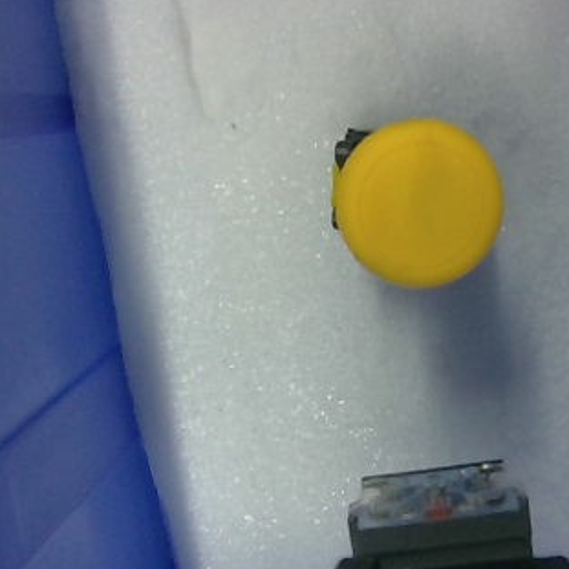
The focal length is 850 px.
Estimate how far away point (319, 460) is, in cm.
29.0
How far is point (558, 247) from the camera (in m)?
0.274
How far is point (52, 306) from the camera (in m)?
0.247
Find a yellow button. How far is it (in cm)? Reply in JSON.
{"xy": [418, 189], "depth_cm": 19.2}
